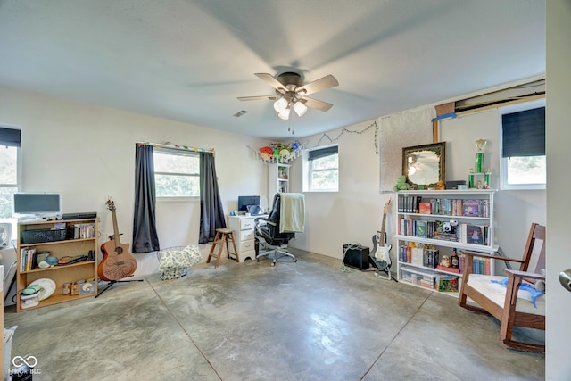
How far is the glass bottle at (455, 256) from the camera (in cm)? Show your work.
Edge pixels: (454, 248), (455, 268)
Physical span ≈ 24.7 cm
Apparent span = √((455 - 454)² + (268 - 248)²) = 20 px
Focal length ≈ 220 px
Distance from the camera = focal length × physical span / apparent span = 220 × 24.7 / 20 = 271.7 cm
